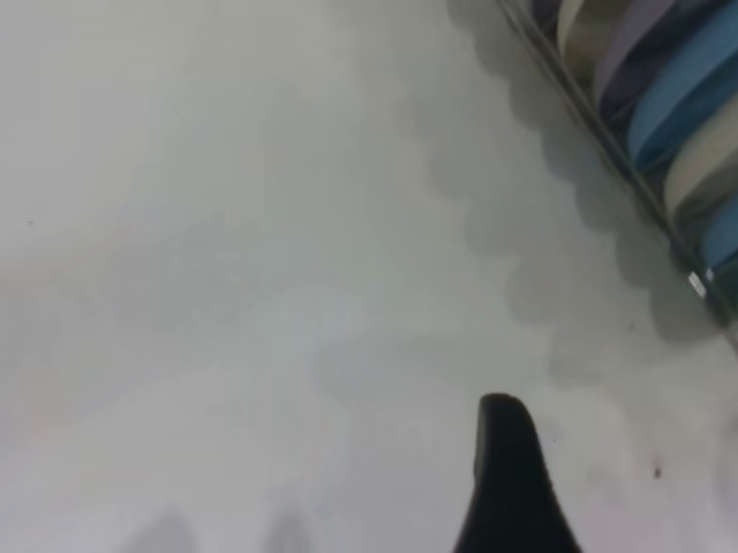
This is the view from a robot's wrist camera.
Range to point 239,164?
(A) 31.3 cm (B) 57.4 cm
(A) 31.3 cm
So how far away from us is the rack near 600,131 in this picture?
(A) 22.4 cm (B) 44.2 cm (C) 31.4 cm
(B) 44.2 cm
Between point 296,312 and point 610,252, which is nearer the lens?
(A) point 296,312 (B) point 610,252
(A) point 296,312
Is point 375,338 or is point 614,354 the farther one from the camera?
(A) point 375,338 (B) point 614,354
(B) point 614,354
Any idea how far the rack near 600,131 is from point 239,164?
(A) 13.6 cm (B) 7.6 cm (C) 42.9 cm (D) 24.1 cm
(D) 24.1 cm
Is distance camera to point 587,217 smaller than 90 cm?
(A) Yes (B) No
(A) Yes
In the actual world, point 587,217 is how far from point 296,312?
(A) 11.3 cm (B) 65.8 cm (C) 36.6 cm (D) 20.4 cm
(D) 20.4 cm
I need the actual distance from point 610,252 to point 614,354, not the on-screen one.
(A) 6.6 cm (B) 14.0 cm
(A) 6.6 cm
